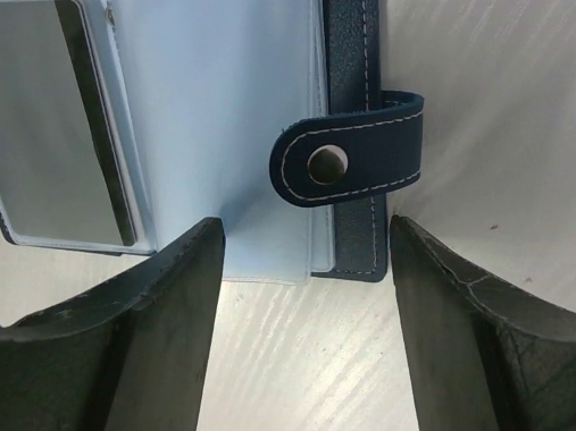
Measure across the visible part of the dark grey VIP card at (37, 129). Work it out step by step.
Real size: about 8.5 cm
Endpoints: (5, 2), (66, 239)
Apparent size = sqrt((66 - 5)^2 + (239 - 2)^2) = 245 px
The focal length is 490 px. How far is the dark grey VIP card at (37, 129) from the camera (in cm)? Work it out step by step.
Distance from the camera = focal length * real size / apparent size = 490 * 8.5 / 245 = 17.0 cm
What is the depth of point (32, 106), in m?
0.162
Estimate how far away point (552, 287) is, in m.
0.145
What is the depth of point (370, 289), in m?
0.165
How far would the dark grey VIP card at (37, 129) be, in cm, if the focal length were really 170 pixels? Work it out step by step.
Distance from the camera = focal length * real size / apparent size = 170 * 8.5 / 245 = 5.9 cm
